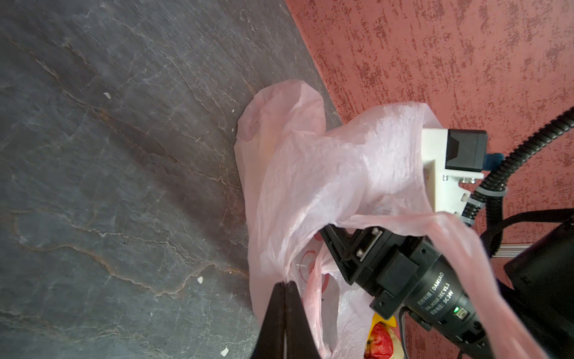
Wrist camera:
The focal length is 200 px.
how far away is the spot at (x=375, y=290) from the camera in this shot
approx. 161 mm

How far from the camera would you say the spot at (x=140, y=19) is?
approx. 221 mm

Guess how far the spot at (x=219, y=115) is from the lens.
approx. 278 mm

